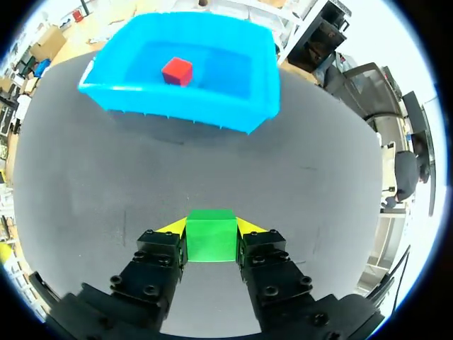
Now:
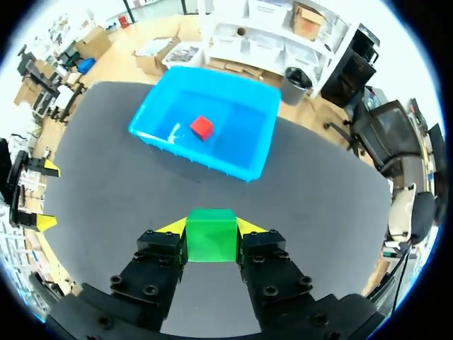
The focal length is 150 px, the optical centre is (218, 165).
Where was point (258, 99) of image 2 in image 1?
[245, 41]
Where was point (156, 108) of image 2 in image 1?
[114, 61]
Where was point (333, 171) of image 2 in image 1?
[333, 120]
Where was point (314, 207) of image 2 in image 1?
[325, 159]
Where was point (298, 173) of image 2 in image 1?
[302, 121]
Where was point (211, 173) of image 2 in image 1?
[197, 128]
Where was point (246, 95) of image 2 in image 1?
[230, 36]
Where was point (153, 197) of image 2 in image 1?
[121, 181]
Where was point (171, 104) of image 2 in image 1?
[134, 58]
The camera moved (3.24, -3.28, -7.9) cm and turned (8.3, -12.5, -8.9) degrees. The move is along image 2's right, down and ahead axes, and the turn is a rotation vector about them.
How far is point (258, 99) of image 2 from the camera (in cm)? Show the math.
Match in image 1: (245, 41)
Lens distortion: too large to triangulate
Estimated depth: about 26.4 cm
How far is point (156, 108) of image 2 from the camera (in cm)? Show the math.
Match in image 1: (114, 61)
Lens distortion: too large to triangulate
Estimated depth: about 26.5 cm
